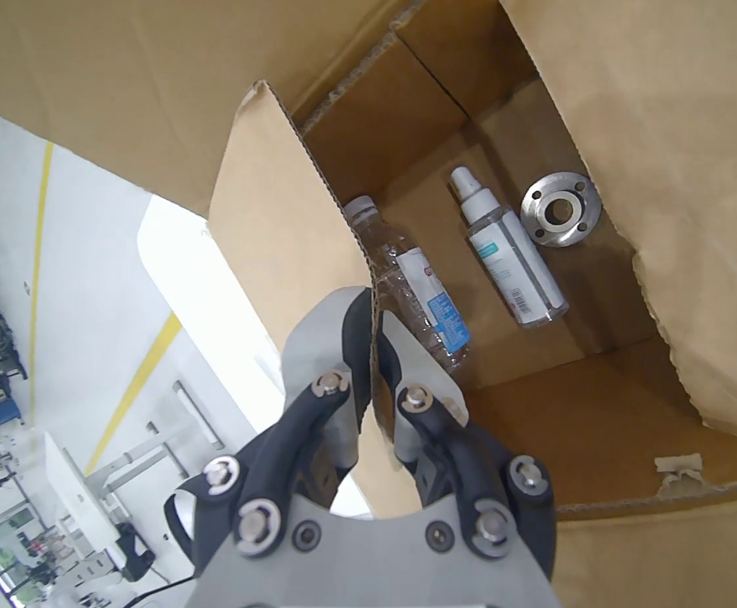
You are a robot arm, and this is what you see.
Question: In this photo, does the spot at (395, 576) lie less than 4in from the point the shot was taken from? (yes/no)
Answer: yes

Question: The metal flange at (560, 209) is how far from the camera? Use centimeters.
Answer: The depth is 23.7cm.

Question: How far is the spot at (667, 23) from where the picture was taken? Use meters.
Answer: That's 0.100m.

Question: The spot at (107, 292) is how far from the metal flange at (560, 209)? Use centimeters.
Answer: Close to 252.5cm.

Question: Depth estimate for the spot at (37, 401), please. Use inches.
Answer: The depth is 155.7in.

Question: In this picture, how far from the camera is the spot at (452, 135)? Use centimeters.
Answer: Depth: 25.7cm.

